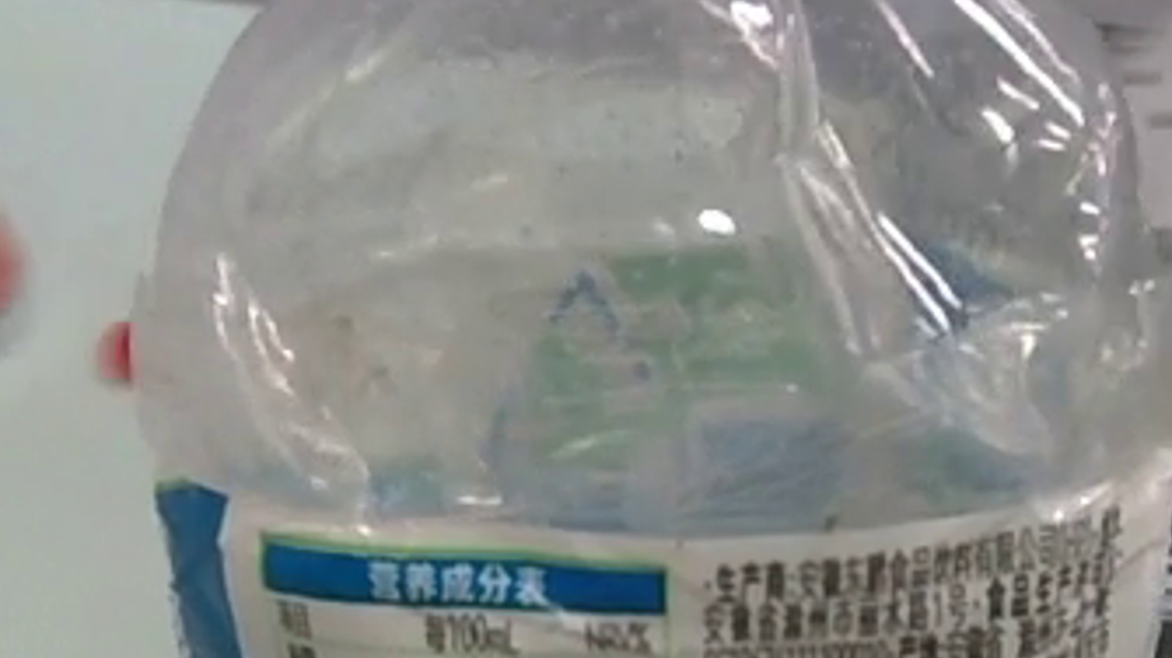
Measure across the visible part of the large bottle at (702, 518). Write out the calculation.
True size ≈ 6.0 cm
Endpoints: (166, 518), (1170, 518)
Apparent size = 1170 − 166 = 1004 px
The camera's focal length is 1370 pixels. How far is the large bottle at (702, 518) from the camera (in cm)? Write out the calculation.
Distance = focal length × true size / apparent size = 1370 × 6.0 / 1004 = 8.2 cm
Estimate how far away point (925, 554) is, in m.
0.075
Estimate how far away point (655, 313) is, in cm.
7.6
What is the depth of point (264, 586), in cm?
7.7
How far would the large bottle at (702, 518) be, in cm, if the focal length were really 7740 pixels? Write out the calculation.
Distance = focal length × true size / apparent size = 7740 × 6.0 / 1004 = 46.3 cm
